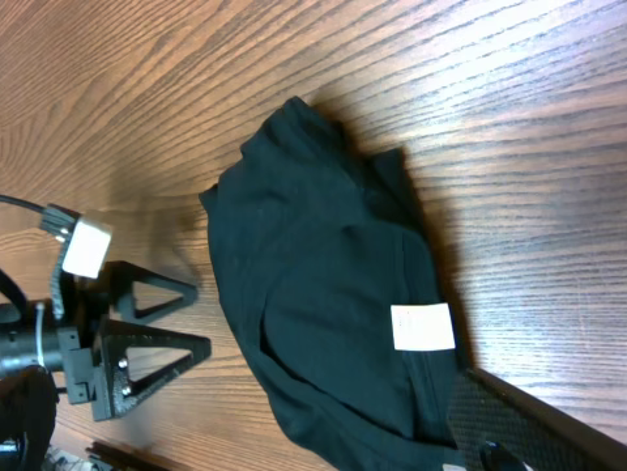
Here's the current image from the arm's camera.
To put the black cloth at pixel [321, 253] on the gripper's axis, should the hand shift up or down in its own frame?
down
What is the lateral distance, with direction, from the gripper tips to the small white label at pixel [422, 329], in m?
right 0.101 m
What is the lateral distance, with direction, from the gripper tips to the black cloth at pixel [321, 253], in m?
right 0.044 m
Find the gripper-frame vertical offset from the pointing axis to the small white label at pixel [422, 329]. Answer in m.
down 0.085 m
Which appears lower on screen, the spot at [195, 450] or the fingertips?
the spot at [195, 450]
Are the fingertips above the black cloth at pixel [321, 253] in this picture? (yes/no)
no
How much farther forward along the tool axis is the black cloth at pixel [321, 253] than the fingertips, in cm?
17.6 cm
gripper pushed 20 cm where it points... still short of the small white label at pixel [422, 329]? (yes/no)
no
